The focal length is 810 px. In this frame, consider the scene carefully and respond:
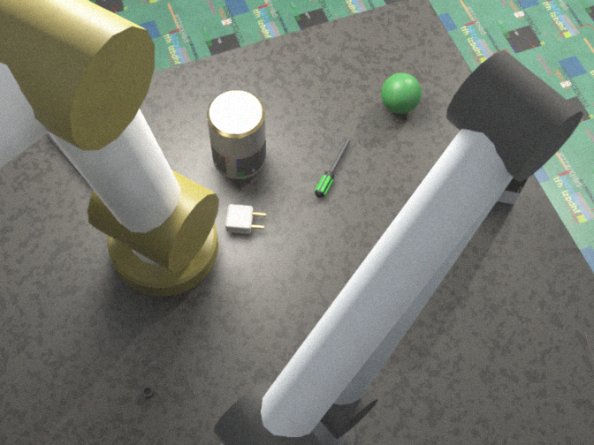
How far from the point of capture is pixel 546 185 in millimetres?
2152

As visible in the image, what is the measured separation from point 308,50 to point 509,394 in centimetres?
57.3

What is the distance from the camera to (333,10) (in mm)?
2421

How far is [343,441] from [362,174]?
38.5cm

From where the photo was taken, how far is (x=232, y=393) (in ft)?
3.176

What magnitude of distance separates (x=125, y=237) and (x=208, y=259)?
12.0cm

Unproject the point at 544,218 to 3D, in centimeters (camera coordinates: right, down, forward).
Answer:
(33.2, -0.5, 108.7)

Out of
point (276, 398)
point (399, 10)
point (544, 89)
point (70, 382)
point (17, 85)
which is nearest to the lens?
point (544, 89)

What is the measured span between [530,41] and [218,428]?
206.9cm

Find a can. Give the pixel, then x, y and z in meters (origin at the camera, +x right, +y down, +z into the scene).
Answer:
(237, 134), at (-0.075, -0.110, 1.009)

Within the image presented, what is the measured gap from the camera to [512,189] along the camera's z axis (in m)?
1.064

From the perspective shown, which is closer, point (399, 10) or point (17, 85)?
point (17, 85)

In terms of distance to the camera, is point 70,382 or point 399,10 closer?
point 70,382

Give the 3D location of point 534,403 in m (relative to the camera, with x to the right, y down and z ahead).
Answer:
(0.284, 0.216, 0.970)

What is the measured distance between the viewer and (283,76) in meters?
1.188

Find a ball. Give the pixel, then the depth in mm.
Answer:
(400, 93), 1115 mm

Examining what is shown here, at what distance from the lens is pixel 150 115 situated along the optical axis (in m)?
1.152

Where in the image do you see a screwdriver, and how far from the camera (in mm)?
[330, 174], 1095 mm

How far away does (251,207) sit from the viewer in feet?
3.497

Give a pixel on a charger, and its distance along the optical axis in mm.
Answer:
(241, 219), 1056 mm

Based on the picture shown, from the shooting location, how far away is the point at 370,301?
0.519 meters
